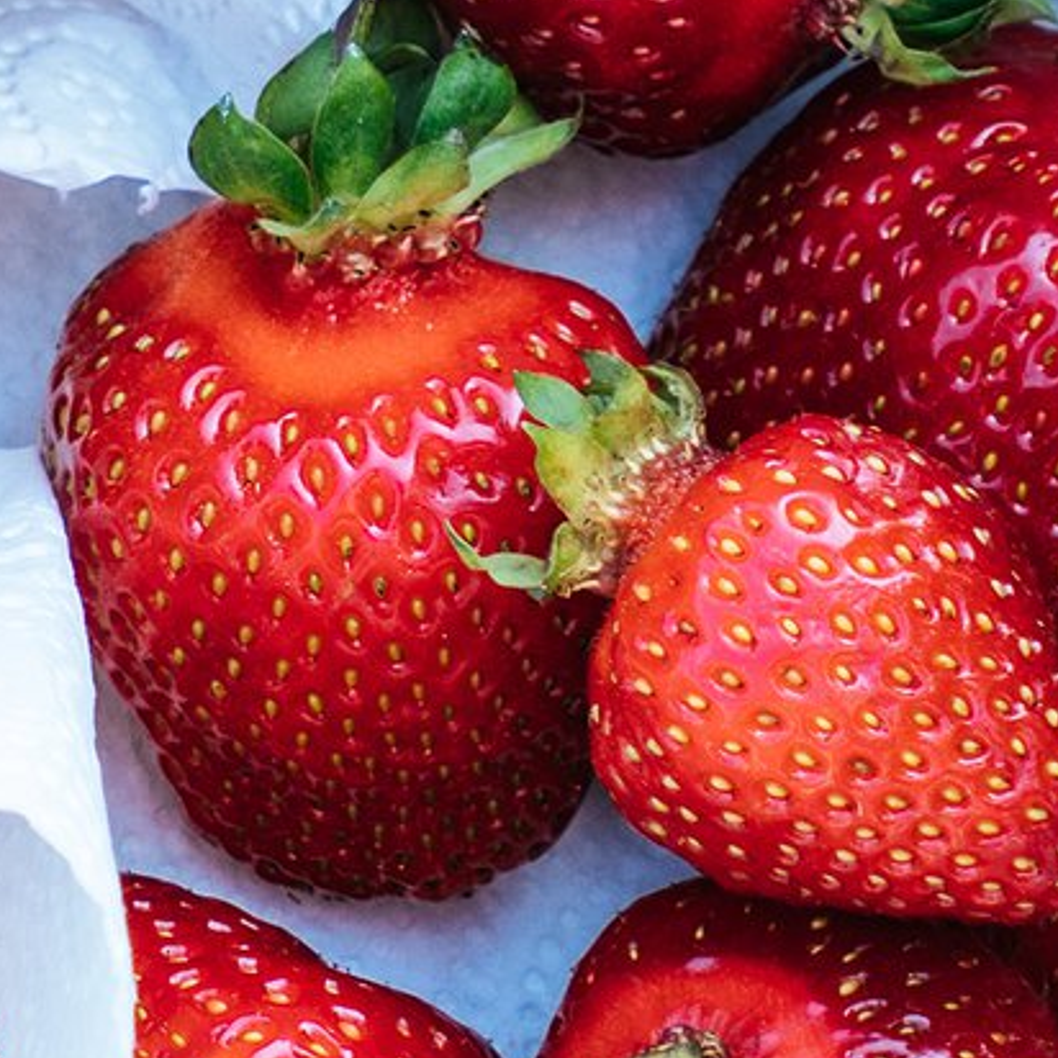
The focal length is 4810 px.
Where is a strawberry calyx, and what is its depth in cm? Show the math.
Position in the image: (373, 137)
Edges: (201, 178), (568, 119)
Apparent span = sqrt((568 - 201)**2 + (178 - 119)**2) = 372 px
True span ~ 2.3 cm
Depth = focal length * true span / apparent span = 4810 * 2.3 / 372 = 29.7 cm
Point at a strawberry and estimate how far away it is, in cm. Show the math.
Position in the image: (335, 476)
Edges: (327, 39), (345, 889)
Apparent span = sqrt((345 - 327)**2 + (889 - 39)**2) = 850 px
True span ~ 5.3 cm
Depth = focal length * true span / apparent span = 4810 * 5.3 / 850 = 30.0 cm
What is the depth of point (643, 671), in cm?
28.7
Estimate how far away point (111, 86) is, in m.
0.315
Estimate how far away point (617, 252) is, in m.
0.334
